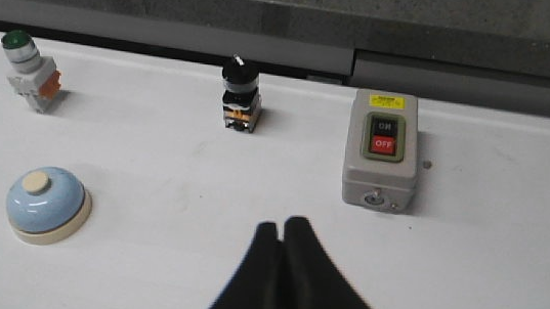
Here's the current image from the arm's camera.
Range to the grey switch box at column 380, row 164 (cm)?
~40.7cm.
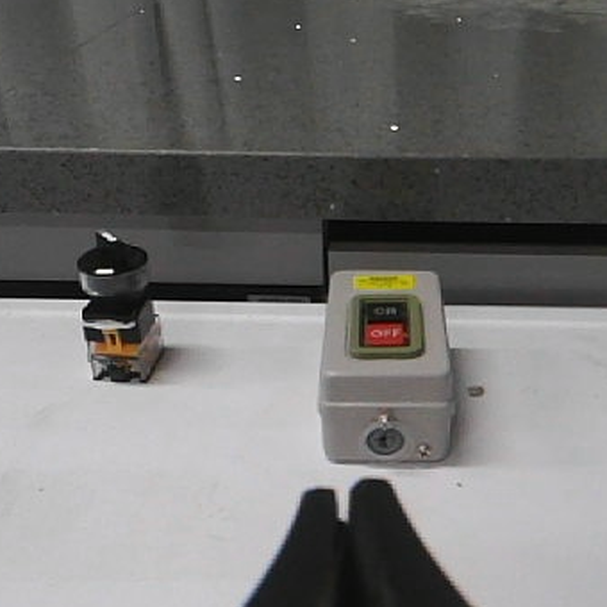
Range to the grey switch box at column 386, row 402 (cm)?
~37.6cm.
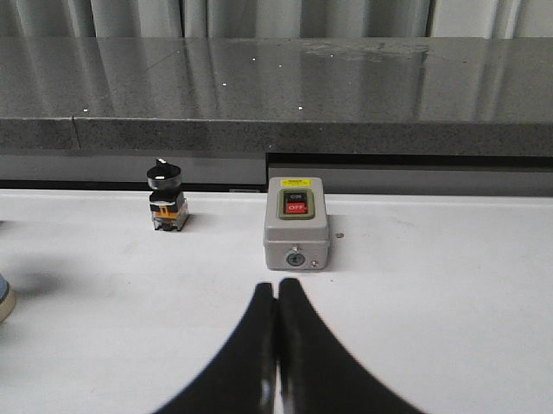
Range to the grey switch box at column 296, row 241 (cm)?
~37.7cm.
